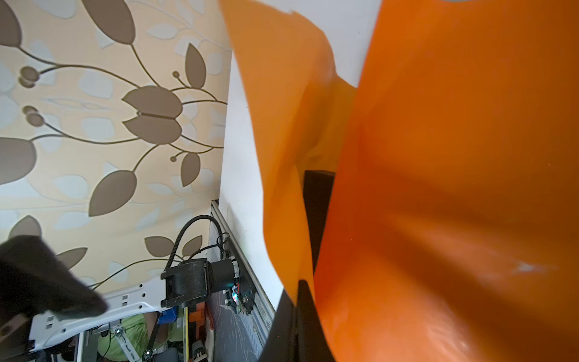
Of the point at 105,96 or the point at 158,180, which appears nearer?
the point at 105,96

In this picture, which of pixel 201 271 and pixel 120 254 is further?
pixel 120 254

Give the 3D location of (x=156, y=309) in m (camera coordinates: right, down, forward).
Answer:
(-0.272, 0.241, 0.392)

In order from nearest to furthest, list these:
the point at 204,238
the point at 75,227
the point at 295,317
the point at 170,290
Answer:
the point at 295,317
the point at 170,290
the point at 75,227
the point at 204,238

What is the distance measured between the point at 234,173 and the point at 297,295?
501mm

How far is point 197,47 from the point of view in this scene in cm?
58.7

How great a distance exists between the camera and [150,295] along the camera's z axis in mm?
398

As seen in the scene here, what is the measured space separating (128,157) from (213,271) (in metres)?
0.401

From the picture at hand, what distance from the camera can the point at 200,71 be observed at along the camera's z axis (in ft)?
2.001

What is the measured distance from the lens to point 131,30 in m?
0.504

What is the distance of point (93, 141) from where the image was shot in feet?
1.721

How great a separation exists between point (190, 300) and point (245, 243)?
14.9 cm

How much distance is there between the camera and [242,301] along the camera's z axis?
449 millimetres

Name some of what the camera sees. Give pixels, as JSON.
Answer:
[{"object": "paper", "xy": [454, 188]}, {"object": "dark strip", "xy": [317, 204]}]

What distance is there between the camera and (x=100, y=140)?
531mm

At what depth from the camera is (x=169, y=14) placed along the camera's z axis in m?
0.534

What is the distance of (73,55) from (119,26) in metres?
0.118

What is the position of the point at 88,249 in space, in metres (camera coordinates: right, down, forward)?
(-0.600, 0.196, 0.583)
